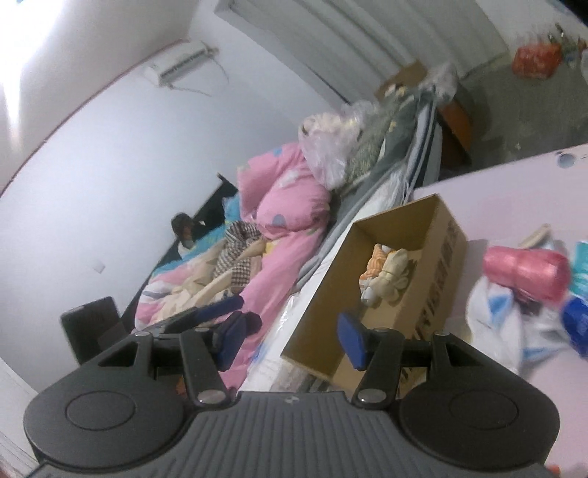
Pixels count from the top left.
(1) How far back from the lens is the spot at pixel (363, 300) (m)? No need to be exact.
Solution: It's 0.51 m away.
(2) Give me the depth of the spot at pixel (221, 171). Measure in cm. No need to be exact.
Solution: Its depth is about 248 cm.
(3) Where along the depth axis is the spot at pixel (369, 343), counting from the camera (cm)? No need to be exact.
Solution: Estimated at 9 cm.
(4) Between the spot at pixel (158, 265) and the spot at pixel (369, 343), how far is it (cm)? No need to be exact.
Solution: Around 228 cm.
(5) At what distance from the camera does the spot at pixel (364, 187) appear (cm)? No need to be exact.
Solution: It's about 70 cm away.
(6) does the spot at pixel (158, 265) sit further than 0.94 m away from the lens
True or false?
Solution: true
